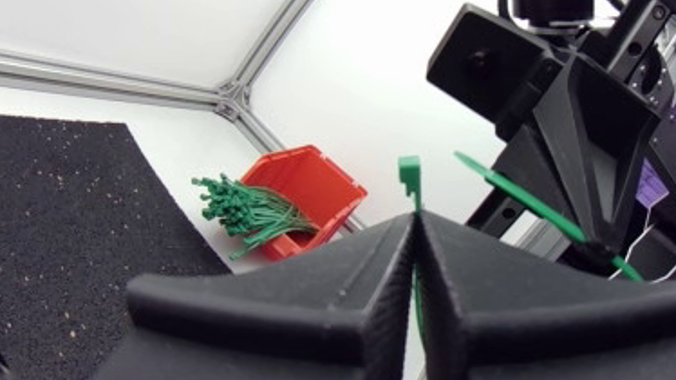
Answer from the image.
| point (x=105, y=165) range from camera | 0.506m. |
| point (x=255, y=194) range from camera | 0.583m. |
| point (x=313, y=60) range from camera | 0.879m. |
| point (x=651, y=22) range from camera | 0.120m. |
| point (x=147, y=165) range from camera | 0.575m. |
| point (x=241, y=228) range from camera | 0.508m. |
